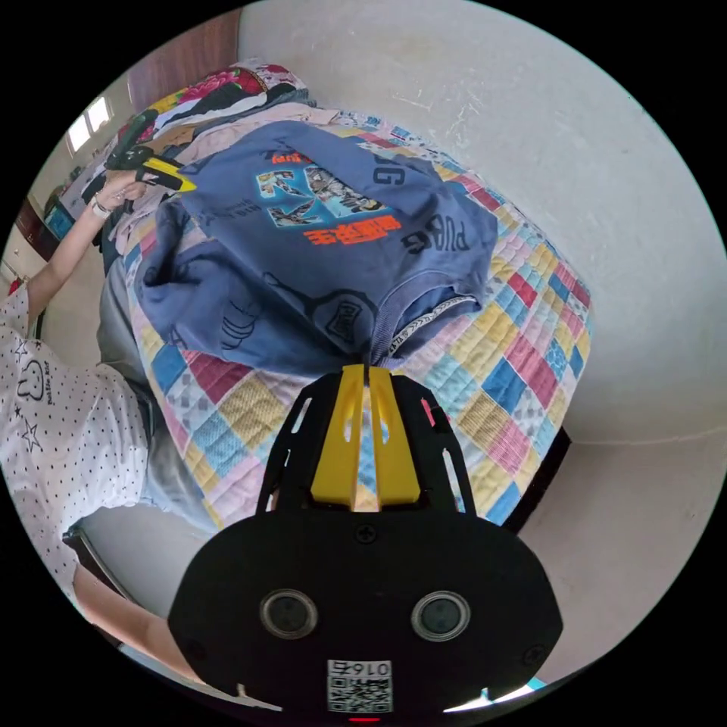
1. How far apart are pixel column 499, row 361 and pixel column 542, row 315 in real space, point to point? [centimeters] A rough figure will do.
Roughly 17 cm.
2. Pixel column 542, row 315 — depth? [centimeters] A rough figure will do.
Roughly 31 cm.
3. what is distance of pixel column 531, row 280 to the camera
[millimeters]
Roughly 331 mm.
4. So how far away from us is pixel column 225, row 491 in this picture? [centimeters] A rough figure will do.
Roughly 19 cm.
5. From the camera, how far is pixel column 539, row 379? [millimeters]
Roughly 278 mm.
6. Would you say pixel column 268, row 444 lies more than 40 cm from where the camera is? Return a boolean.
False
